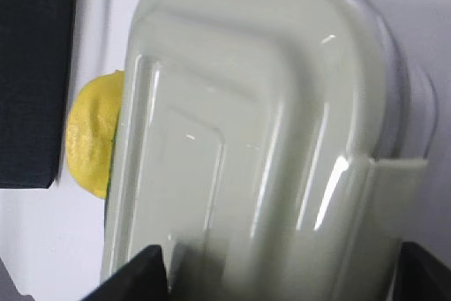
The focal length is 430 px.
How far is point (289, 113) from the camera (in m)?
0.079
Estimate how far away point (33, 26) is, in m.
0.310
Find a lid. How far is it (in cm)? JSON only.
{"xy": [255, 163], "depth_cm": 8.7}
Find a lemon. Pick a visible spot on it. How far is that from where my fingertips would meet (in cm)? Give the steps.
Where the fingertips would meet: at (279, 273), depth ≈ 12.1 cm
Lemon: at (87, 141), depth ≈ 20.3 cm
Forward = object depth - fingertip depth = 20.3 - 12.1 = 8.2 cm
Right of the fingertips ≈ -9.0 cm
Down from the fingertips ≈ -4.5 cm
Distance = √(forward² + right² + down²) = √(8.2² + (-9.0)² + (-4.5)²) = 13.0 cm
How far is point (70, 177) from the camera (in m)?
0.344
